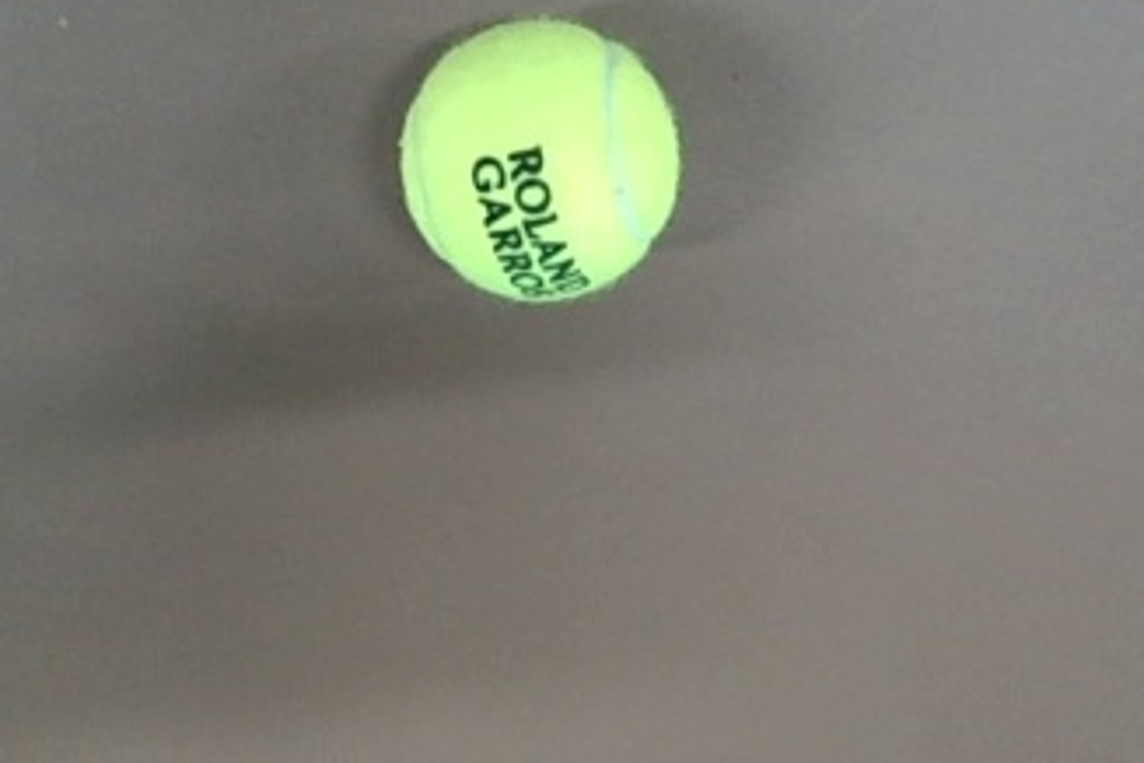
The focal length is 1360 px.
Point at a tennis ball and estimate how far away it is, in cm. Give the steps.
Pixel: (537, 134)
Edge pixels: (540, 22), (540, 299)
Span in the image = 299 - 22 = 277 px
True span ≈ 6.7 cm
Depth = focal length × true span / span in the image = 1360 × 6.7 / 277 = 32.9 cm
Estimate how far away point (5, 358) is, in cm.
39.8
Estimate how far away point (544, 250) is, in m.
0.32
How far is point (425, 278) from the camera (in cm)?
38.6
